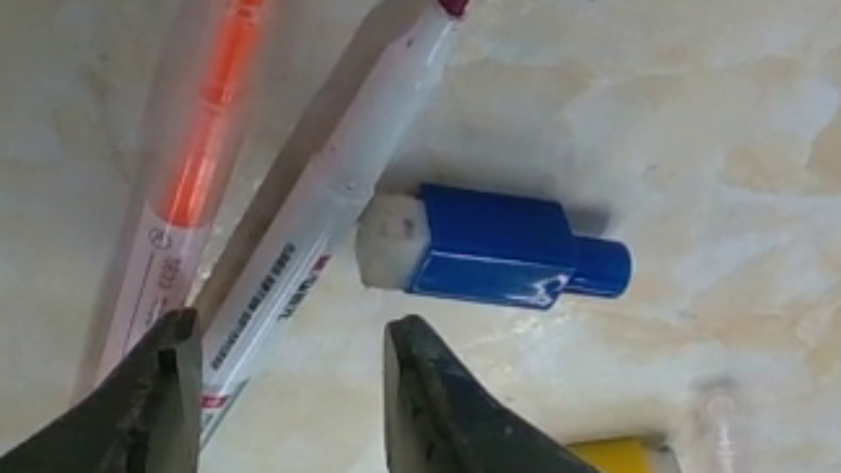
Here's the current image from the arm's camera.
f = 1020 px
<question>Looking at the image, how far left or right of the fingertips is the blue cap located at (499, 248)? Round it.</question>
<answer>3 centimetres to the right</answer>
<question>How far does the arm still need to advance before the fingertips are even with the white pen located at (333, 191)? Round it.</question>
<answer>1 centimetre</answer>
